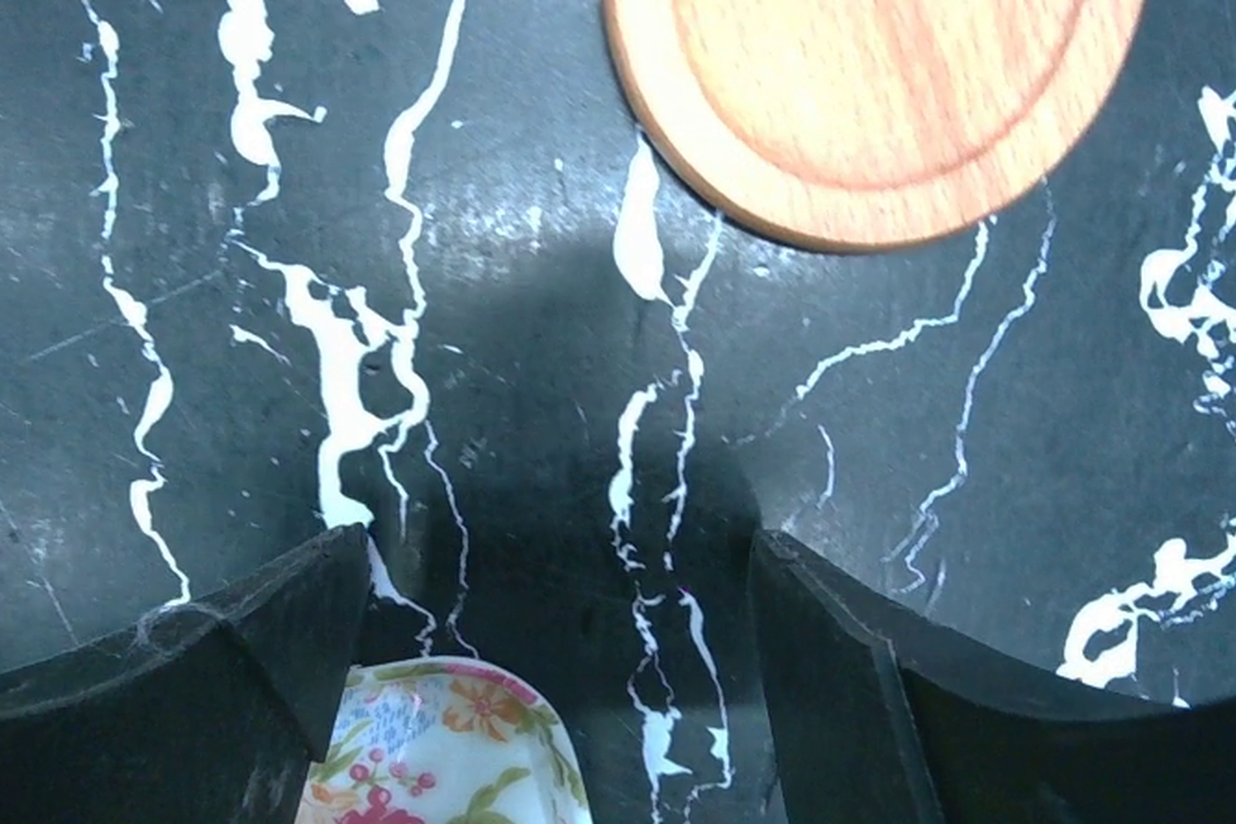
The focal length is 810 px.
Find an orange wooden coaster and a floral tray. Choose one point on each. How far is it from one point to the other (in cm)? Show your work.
Orange wooden coaster: at (857, 119), depth: about 13.5 cm
Floral tray: at (444, 804), depth: about 14.3 cm
Offset in the image plane: about 13.9 cm
Depth offset = 14.3 - 13.5 = 0.8 cm
Distance = sqrt(offset in the image plane^2 + depth offset^2) = sqrt(13.9^2 + 0.8^2) = 13.9 cm
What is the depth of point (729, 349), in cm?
14.9
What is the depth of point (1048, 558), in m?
0.159
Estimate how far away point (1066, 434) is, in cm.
15.4
